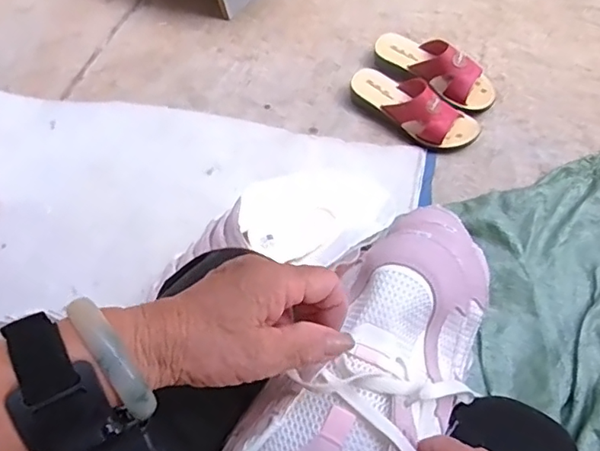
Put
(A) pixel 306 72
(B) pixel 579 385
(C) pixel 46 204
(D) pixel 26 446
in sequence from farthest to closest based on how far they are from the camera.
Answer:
(A) pixel 306 72, (C) pixel 46 204, (B) pixel 579 385, (D) pixel 26 446

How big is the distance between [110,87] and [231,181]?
1.046 ft

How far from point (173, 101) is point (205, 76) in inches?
3.12

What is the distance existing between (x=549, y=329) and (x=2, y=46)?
1110mm

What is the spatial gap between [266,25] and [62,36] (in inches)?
15.83

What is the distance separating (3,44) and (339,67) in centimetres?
66.6

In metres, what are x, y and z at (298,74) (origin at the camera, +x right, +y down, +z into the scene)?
(-0.002, -0.282, 1.002)

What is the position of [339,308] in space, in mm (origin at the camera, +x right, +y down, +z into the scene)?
(23, 48, 315)

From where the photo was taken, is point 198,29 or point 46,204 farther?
point 198,29

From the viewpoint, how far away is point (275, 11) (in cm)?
107.7

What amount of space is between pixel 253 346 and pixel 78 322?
83mm

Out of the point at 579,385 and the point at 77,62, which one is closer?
the point at 579,385

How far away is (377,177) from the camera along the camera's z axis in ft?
2.921

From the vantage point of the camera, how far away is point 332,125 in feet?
3.082

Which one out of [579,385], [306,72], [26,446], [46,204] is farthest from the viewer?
[306,72]

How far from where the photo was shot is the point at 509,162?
905 millimetres

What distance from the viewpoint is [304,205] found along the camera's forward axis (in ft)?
2.380

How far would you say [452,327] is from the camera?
0.372 m

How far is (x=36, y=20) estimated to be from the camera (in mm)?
1087

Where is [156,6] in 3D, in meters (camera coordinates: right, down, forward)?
(-0.288, -0.440, 1.078)

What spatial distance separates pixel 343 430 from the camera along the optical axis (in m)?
0.323

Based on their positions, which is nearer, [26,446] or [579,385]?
[26,446]

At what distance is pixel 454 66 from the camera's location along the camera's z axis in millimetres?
913
